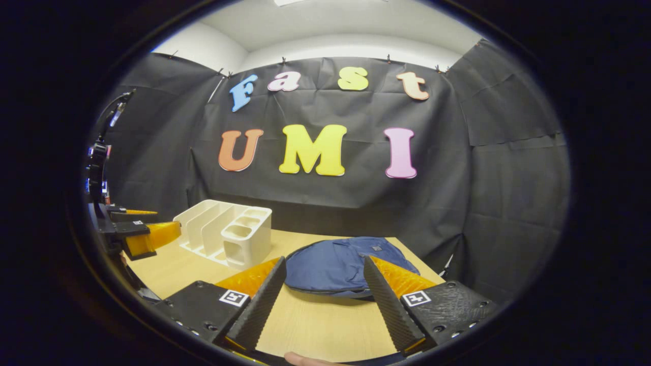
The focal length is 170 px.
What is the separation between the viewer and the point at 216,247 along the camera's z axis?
47.6cm

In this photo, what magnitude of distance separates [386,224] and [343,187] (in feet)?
1.06

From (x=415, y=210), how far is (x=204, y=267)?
0.99 meters

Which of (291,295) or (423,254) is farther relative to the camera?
(423,254)

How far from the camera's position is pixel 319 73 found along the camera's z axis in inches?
32.79

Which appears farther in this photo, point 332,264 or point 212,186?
point 212,186

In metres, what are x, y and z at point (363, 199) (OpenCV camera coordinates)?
(0.205, 0.001, 0.816)

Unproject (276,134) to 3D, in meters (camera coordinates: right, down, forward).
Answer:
(-0.268, -0.419, 0.881)

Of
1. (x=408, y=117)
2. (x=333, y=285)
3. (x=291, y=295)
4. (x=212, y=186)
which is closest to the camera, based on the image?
(x=333, y=285)

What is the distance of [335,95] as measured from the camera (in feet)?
2.72

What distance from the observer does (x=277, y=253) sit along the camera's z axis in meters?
0.62

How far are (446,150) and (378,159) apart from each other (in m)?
0.41

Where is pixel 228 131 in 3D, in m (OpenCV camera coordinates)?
(-0.646, -0.522, 0.924)

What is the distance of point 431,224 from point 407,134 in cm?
56.6

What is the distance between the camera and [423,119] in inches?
27.79

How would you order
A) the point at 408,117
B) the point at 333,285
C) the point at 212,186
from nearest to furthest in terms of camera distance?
the point at 333,285 → the point at 408,117 → the point at 212,186

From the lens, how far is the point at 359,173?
812 millimetres

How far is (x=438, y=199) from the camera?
2.463 feet

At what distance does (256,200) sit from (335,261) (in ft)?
2.22

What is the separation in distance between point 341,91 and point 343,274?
1.05 meters

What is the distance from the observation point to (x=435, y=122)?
2.280ft

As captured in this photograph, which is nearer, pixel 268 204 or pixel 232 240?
pixel 232 240

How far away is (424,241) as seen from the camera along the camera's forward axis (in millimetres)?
789
